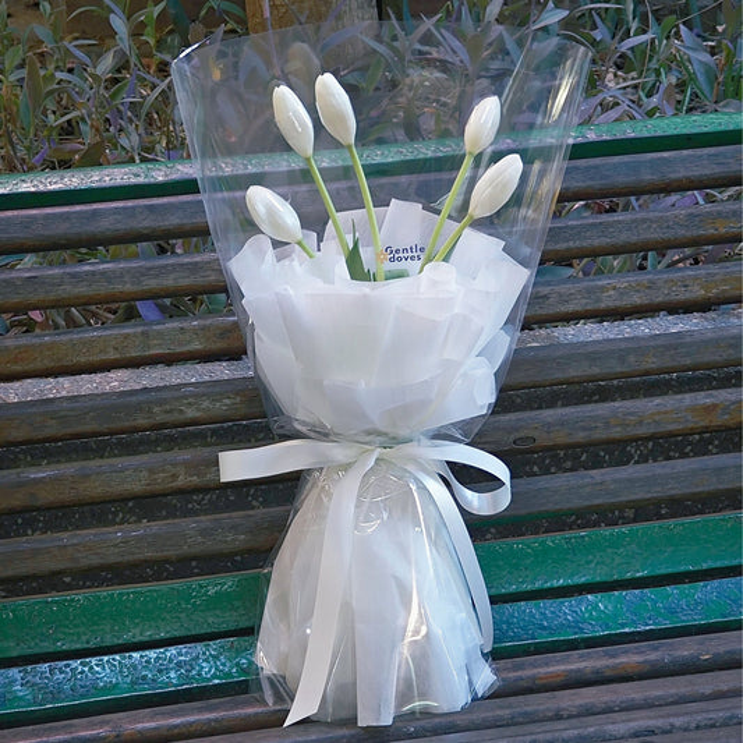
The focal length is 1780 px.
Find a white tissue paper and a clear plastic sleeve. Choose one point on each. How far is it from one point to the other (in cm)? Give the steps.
White tissue paper: at (379, 494), depth ≈ 135.6 cm
Clear plastic sleeve: at (379, 340), depth ≈ 129.2 cm
Gap in the image plane ≈ 11.6 cm
Depth gap = 135.6 - 129.2 = 6.4 cm
Straight-line distance = √(gap in the image plane² + depth gap²) = √(11.6² + 6.4²) = 13.2 cm
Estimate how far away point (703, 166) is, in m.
1.597
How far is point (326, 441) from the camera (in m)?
1.375
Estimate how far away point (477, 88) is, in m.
1.415
